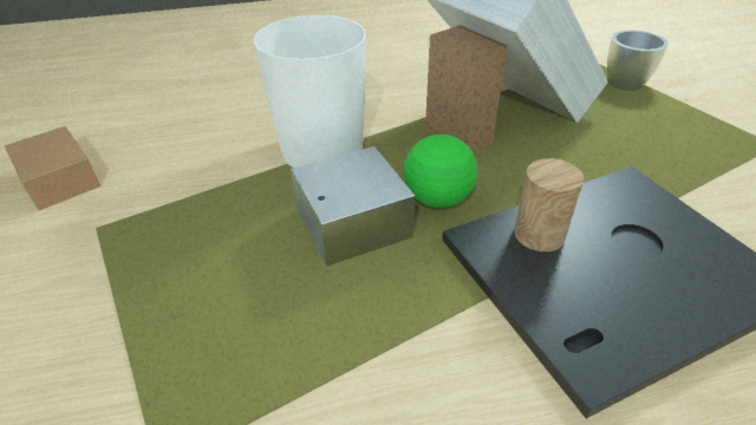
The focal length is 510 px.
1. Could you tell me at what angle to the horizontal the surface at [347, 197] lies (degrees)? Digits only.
0
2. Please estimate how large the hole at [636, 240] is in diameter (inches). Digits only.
1.4
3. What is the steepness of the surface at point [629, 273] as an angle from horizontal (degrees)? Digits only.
0
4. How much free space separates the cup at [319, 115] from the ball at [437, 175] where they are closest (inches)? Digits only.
2.3
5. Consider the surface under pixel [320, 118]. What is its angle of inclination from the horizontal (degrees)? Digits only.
86
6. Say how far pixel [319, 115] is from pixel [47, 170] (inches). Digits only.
8.7
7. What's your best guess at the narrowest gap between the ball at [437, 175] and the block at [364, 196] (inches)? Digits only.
0.4
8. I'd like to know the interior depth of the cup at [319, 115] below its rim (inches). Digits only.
3.9
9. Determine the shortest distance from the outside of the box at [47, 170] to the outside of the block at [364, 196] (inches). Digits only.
6.9
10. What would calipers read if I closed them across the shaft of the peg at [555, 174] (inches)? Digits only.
1.4
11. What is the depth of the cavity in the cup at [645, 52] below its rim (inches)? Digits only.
1.7
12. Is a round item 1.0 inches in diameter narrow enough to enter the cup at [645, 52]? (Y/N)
Y.
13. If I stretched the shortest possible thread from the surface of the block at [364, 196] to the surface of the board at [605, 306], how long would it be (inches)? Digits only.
0.8
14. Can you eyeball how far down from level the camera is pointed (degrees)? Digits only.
41
